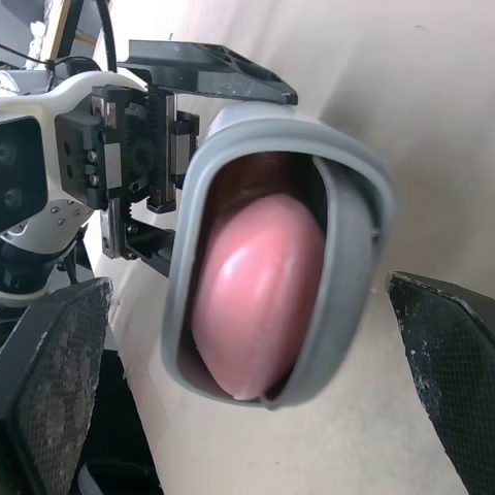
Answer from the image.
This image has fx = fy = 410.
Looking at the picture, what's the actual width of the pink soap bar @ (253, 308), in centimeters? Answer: It's about 2.1 cm across.
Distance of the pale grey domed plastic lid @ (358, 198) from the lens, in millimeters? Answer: 75 mm or so.
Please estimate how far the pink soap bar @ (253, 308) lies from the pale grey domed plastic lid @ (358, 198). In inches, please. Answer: My estimate is 1.1 in.
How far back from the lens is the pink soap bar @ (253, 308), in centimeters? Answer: Roughly 6.8 cm.
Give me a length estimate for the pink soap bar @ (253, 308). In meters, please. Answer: I make the pink soap bar @ (253, 308) about 0.039 m.
